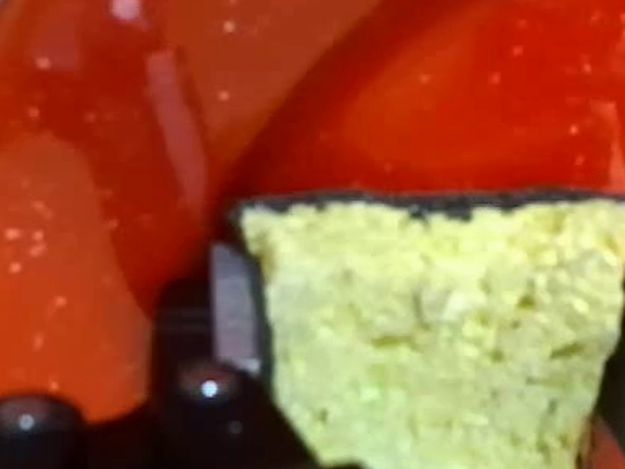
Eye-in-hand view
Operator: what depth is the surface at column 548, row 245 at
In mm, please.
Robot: Approximately 155 mm.
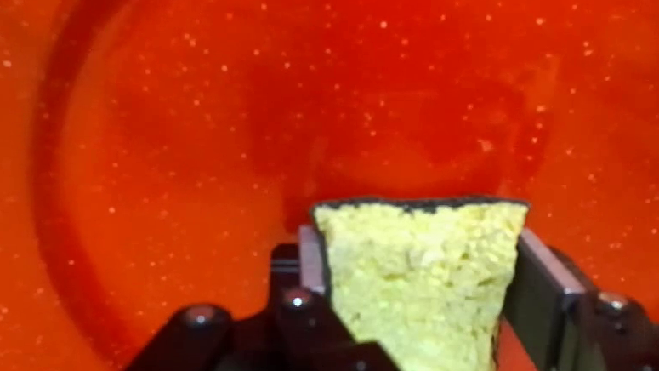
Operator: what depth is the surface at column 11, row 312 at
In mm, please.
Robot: Approximately 168 mm.
